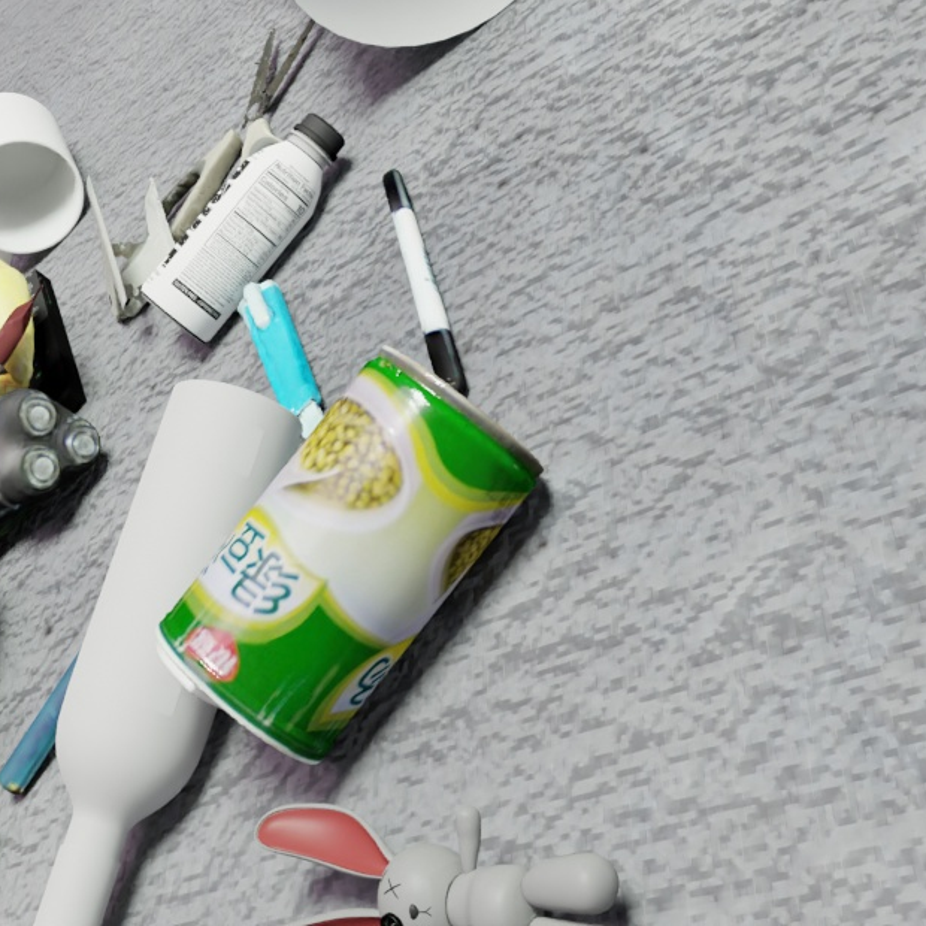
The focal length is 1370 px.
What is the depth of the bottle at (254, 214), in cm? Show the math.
Endpoints: (329, 123), (170, 318)
Real span ≈ 11.7 cm
Span in pixels = √((329 − 170)² + (318 − 123)²) = 252 px
Distance = focal length × real span ÷ span in pixels = 1370 × 11.7 ÷ 252 = 63.6 cm
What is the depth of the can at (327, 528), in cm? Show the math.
Endpoints: (469, 402), (227, 715)
Real span ≈ 12.6 cm
Span in pixels = √((469 − 227)² + (715 − 402)²) = 396 px
Distance = focal length × real span ÷ span in pixels = 1370 × 12.6 ÷ 396 = 43.6 cm
